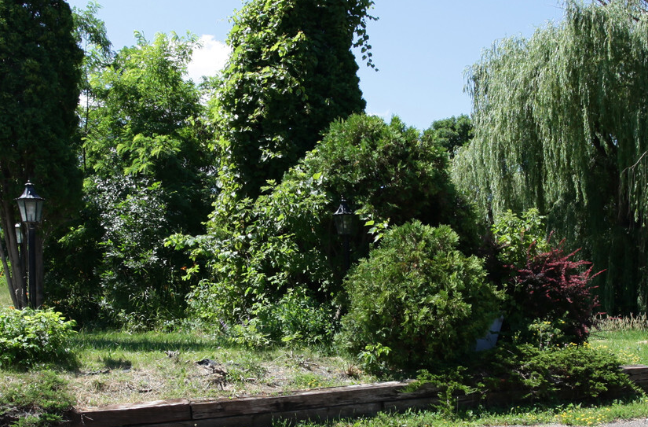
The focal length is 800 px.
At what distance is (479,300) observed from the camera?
8.81 m

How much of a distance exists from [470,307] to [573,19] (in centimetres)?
1291

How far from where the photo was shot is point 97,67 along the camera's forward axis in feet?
88.3

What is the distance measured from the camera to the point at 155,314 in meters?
16.2

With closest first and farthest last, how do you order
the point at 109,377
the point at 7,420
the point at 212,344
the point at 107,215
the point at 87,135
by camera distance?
the point at 7,420, the point at 109,377, the point at 212,344, the point at 107,215, the point at 87,135

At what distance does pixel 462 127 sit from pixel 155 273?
111ft

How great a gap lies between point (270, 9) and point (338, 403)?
785cm

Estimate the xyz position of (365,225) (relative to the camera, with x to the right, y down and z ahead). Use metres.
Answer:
(0.56, 0.16, 10.53)

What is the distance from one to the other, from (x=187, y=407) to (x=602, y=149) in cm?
1560

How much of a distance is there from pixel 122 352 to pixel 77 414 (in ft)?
9.82

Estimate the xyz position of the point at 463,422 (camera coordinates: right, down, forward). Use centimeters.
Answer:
(137, 206, 771)

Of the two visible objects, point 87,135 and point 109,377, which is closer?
point 109,377

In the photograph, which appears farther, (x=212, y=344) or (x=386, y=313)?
(x=212, y=344)

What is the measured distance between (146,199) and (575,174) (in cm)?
1015

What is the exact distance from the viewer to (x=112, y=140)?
21230 millimetres

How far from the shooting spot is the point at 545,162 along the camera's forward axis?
19445 millimetres

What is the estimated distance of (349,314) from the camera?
9.18 m

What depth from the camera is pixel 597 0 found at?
21.8 metres

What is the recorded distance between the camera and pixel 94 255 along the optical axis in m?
18.1

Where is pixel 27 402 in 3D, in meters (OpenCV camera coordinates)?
(-2.48, 1.59, 6.69)

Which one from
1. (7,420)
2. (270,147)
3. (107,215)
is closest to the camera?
(7,420)

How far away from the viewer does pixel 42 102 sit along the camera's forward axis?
1465 centimetres

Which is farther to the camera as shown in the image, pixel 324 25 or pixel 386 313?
pixel 324 25
